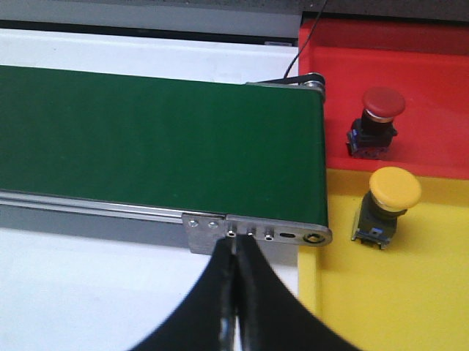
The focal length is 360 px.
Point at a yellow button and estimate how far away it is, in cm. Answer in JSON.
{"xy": [394, 186], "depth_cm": 27.8}
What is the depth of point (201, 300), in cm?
7.7
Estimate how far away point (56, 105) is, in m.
0.347
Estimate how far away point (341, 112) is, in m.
0.434
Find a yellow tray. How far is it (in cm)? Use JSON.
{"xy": [398, 297], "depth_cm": 30.2}
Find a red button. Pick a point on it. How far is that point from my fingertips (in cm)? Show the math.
Where the fingertips would meet: at (241, 265), depth ≈ 11.7 cm
Red button: at (383, 102), depth ≈ 33.3 cm
Ahead = object depth - fingertip depth = 33.3 - 11.7 = 21.6 cm
Right of the fingertips ≈ 13.6 cm
Down from the fingertips ≈ -9.2 cm
Distance = √(ahead² + right² + down²) = √(21.6² + 13.6² + (-9.2)²) = 27.1 cm
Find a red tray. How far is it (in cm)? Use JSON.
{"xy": [419, 60], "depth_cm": 48.8}
